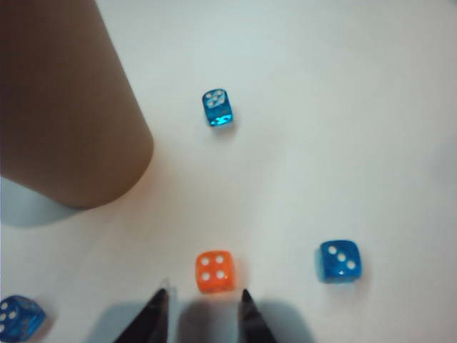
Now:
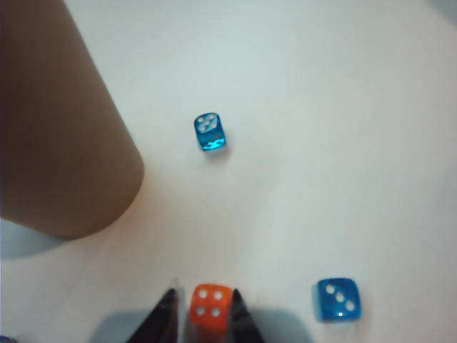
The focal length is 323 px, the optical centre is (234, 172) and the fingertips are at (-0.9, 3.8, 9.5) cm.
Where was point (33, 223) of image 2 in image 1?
[44, 189]
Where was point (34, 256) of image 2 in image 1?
[46, 225]
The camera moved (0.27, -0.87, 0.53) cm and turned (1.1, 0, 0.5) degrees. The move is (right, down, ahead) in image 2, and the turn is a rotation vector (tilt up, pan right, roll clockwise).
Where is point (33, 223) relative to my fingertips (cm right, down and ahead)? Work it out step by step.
Same point in image 1: (44, 189)
Lens distortion: small
Corrected for the turn = (44, 189) rotated by (-1.1, 0, -0.5) degrees = (44, 197)
Shift in y = 197 - 223 = -26 px
Pixels from centre = 197 - 172 = 25 px
Depth = (focal length · move down - pixels from centre · move ahead) / shift = (323 · (-0.87) - 25 · 0.53) / (-26) = (-281.01 - 13.25) / (-26) = -294.26 / (-26) = 11.3 cm
Right of the camera = (x - centre x) · depth / focal length = (33 - 234) · 11.3 / 323 = -7.0 cm
Down from the camera = (y - centre y) · depth / focal length = (223 - 172) · 11.3 / 323 = 1.8 cm
Offset = (right, down, depth) - fingertips = (-7.0, 1.8, 11.3) - (-0.9, 3.8, 9.5) = (-6.1, -2.0, 1.8) cm
Between the fingers? no
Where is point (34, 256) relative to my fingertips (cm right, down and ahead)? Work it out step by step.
Same point in image 1: (46, 225)
Lens distortion: small
Corrected for the turn = (46, 225) rotated by (-1.1, 0, -0.5) degrees = (46, 233)
Shift in y = 233 - 256 = -23 px
Pixels from centre = 233 - 172 = 61 px
Depth = (focal length · move down - pixels from centre · move ahead) / shift = (323 · (-0.87) - 61 · 0.53) / (-23) = (-281.01 - 32.33) / (-23) = -313.34 / (-23) = 13.6 cm
Right of the camera = (x - centre x) · depth / focal length = (34 - 234) · 13.6 / 323 = -8.4 cm
Down from the camera = (y - centre y) · depth / focal length = (256 - 172) · 13.6 / 323 = 3.5 cm
Offset = (right, down, depth) - fingertips = (-8.4, 3.5, 13.6) - (-0.9, 3.8, 9.5) = (-7.5, -0.3, 4.1) cm
Between the fingers? no
